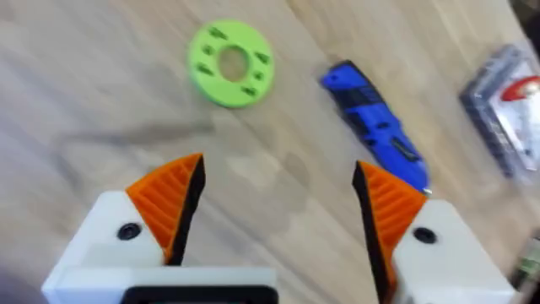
Am I right that the blue screwdriver @ (376, 138) is wider than 8 centimeters? True or false?
False
what length is the blue screwdriver @ (376, 138)
I'd guess 20.5 centimeters.
How far is the blue screwdriver @ (376, 138) from me, looking through this camera?
Looks like 37.8 centimeters.
